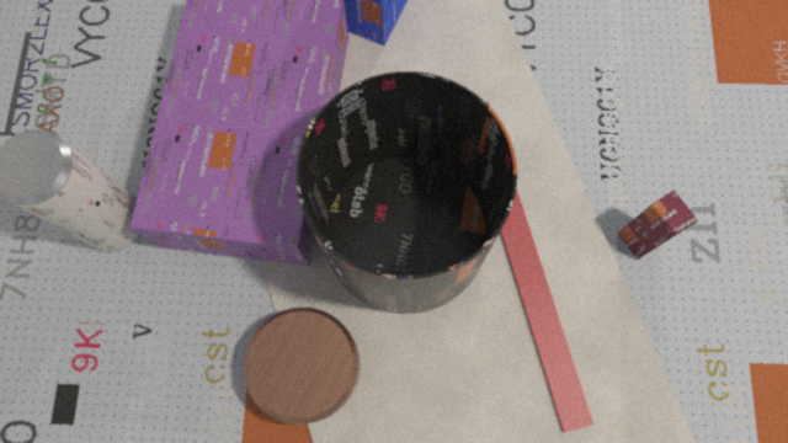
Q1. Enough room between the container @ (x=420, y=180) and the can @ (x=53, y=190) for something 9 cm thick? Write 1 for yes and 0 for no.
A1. 1

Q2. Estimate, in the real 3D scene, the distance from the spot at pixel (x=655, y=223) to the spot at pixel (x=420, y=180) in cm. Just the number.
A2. 19

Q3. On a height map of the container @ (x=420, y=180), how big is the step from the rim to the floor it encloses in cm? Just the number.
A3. 14

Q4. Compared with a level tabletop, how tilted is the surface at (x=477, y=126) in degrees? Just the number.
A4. 90

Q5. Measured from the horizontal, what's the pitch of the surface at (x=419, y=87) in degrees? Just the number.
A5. 90

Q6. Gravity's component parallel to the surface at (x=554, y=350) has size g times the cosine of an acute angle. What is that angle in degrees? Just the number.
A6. 90

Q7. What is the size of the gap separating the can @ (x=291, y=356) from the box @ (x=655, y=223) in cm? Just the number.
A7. 23

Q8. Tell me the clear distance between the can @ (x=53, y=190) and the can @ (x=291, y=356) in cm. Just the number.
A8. 14

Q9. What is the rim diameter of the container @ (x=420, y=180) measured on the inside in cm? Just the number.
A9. 13

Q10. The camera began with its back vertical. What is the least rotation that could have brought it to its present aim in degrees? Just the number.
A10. 74

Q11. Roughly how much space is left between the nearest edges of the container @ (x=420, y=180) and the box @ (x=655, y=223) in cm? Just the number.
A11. 11

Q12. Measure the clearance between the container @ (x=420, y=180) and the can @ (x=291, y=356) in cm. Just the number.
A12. 2

